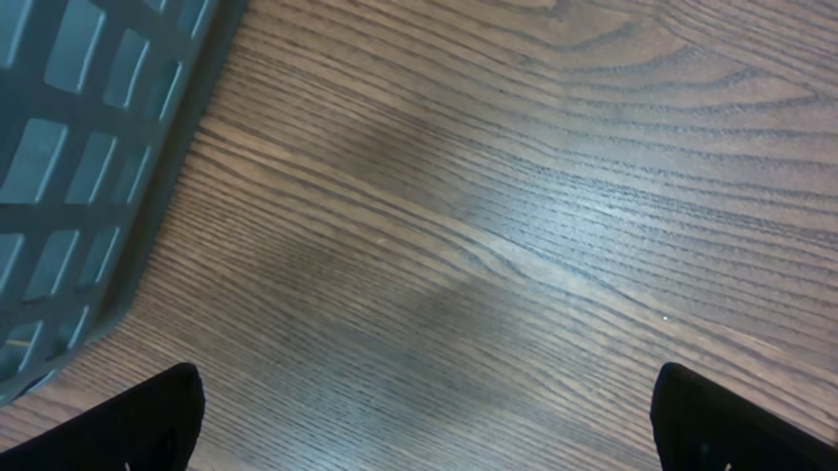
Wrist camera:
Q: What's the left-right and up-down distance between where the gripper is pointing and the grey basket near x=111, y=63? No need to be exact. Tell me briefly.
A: 101 millimetres to the left and 63 millimetres up.
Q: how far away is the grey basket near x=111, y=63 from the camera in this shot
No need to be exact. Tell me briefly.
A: 137 millimetres, roughly.
